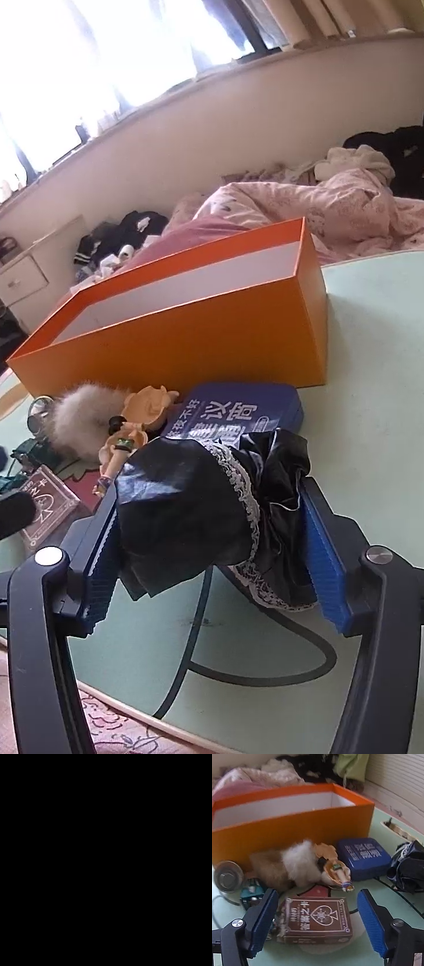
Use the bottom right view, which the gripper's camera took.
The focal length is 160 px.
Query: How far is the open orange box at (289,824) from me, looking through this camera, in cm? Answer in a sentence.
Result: In camera coordinates, the open orange box at (289,824) has a depth of 17.1 cm.
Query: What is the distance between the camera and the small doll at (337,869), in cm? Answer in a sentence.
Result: In camera coordinates, the small doll at (337,869) has a depth of 17.0 cm.
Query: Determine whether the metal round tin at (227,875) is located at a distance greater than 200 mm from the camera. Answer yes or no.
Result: no
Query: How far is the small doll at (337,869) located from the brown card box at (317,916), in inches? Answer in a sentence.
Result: The brown card box at (317,916) lies at a distance from the small doll at (337,869) of about 2.4 in.
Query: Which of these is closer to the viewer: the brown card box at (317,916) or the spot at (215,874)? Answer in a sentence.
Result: Comparing the brown card box at (317,916) with the spot at (215,874), the nearer to the camera is the brown card box at (317,916).
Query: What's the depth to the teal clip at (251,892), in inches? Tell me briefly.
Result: The depth of the teal clip at (251,892) is 5.4 in.
